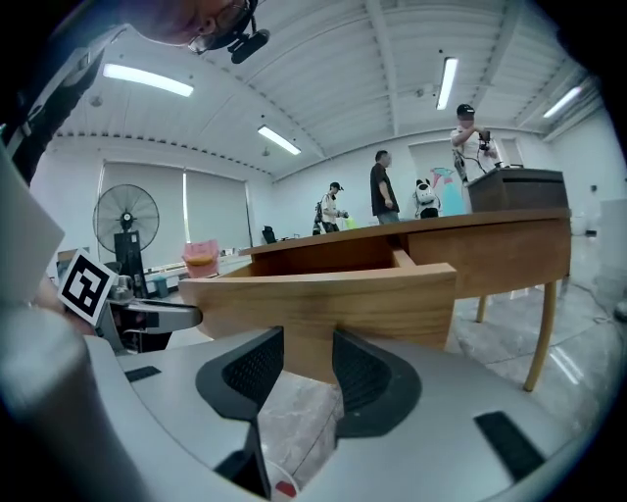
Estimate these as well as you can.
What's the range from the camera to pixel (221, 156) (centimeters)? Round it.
276 cm.
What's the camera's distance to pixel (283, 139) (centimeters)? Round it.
229 cm.
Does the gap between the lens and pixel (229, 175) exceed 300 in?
No.
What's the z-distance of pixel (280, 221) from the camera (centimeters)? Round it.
450 cm.
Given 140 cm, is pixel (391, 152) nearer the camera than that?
No.
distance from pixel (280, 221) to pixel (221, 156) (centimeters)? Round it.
242 cm.
